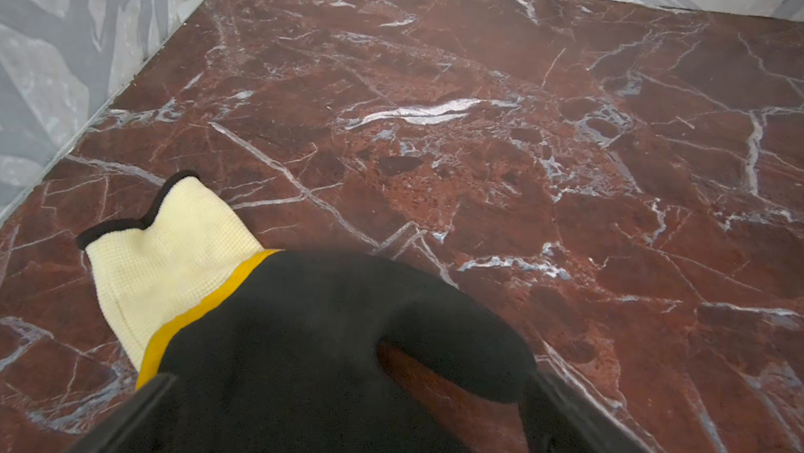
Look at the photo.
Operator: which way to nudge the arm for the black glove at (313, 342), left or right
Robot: left
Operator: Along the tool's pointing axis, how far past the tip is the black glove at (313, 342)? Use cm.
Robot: 3.4 cm
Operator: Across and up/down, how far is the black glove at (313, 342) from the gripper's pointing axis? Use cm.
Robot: left by 1.4 cm, down by 2.1 cm
